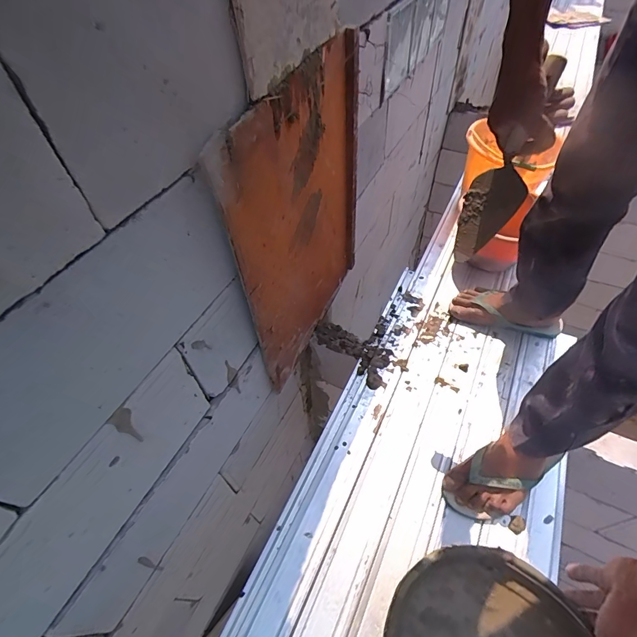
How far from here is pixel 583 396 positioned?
534mm

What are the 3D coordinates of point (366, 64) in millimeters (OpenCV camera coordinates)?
(95, -499, 728)

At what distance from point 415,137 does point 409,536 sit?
51.47 inches

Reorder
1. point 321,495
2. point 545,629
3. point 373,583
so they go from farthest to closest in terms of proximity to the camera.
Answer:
point 321,495
point 373,583
point 545,629

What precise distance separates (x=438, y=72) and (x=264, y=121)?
3.862ft

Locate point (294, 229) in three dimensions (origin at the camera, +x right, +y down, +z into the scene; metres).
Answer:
(-0.046, -0.171, 0.708)

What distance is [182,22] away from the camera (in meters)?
0.375

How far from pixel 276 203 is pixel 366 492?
0.566m

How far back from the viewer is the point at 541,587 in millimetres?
480

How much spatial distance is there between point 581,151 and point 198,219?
1.876 ft

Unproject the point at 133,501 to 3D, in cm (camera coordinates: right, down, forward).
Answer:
(-28.7, 28.5, 57.4)

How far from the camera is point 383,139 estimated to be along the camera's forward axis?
1082 millimetres

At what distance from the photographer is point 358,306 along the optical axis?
4.892 ft

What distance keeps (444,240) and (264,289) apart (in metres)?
0.720

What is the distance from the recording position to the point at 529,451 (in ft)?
2.105

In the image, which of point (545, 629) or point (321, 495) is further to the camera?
point (321, 495)

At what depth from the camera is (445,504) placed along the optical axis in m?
0.695

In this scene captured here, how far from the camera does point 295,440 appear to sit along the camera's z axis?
134.4 centimetres

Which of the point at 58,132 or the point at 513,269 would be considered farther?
the point at 513,269

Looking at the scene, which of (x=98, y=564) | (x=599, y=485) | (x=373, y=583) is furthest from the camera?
(x=599, y=485)

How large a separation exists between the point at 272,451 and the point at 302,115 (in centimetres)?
91.3

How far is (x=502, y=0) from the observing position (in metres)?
2.062

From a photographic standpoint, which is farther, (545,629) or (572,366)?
(572,366)
